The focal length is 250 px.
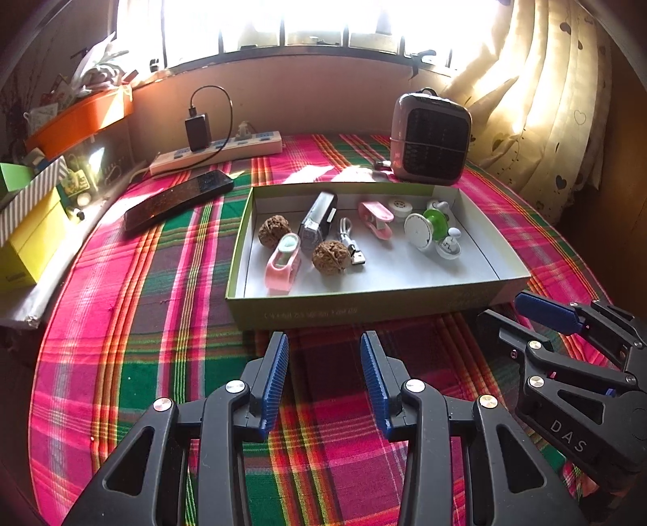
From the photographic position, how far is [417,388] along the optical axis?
75 millimetres

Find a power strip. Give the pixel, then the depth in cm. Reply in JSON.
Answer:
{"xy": [256, 146], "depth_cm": 37.4}

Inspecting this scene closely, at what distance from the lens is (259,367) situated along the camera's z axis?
9.0 centimetres

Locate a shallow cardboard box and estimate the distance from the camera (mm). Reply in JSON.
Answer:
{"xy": [364, 314], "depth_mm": 158}

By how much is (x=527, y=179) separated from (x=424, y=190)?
22.91 inches

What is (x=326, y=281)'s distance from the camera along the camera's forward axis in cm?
19.3

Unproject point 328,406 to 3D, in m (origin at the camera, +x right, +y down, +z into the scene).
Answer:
(0.003, 0.076, 0.131)

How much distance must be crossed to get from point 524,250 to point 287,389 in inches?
12.12

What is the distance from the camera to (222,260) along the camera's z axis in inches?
8.22

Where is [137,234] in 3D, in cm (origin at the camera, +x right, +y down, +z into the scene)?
(-22.4, -4.9, 23.6)

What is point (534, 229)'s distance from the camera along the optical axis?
27.8 centimetres

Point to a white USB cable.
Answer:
[351, 245]

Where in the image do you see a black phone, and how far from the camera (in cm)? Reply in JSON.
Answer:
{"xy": [178, 198], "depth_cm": 26.8}

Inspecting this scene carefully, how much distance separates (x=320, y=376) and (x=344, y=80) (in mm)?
567

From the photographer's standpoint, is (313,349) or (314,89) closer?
(313,349)

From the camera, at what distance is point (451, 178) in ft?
1.011

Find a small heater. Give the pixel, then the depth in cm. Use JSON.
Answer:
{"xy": [431, 138], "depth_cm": 27.3}

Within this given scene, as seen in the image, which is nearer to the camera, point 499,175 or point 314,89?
point 314,89

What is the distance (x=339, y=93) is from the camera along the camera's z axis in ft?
1.467

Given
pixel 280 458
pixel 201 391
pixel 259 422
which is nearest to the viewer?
pixel 259 422

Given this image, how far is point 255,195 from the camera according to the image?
238 millimetres

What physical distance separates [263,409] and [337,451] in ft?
0.237
